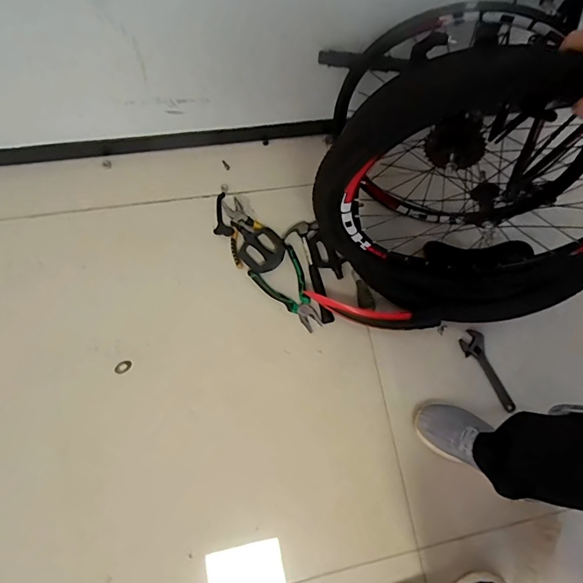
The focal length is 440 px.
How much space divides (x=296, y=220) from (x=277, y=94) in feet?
0.903

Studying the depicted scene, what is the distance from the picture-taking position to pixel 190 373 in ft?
2.985

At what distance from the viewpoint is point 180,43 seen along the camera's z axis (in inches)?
32.43

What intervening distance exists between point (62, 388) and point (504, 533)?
0.912m

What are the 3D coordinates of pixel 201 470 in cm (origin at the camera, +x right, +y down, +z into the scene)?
(-18.2, 36.2, 88.7)

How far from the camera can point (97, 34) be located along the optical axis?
774 millimetres

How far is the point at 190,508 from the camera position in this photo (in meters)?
0.864

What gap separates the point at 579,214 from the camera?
2.300 ft

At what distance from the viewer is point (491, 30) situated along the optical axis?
2.154ft

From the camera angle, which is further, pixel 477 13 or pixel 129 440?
pixel 129 440

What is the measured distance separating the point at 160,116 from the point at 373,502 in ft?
2.951

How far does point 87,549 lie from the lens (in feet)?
2.699

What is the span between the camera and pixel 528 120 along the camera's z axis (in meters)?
0.768

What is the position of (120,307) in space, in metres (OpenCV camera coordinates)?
(-0.349, 0.034, 0.898)

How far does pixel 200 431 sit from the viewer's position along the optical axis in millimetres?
899

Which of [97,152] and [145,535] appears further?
[97,152]

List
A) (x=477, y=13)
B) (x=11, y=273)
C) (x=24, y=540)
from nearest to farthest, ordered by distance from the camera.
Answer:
(x=477, y=13), (x=24, y=540), (x=11, y=273)

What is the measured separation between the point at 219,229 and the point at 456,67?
53.9 cm

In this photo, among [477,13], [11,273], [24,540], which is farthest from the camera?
[11,273]

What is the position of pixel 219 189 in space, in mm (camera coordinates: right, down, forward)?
(-163, -230, 993)

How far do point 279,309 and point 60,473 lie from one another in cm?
51.8

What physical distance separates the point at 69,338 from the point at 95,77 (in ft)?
1.644
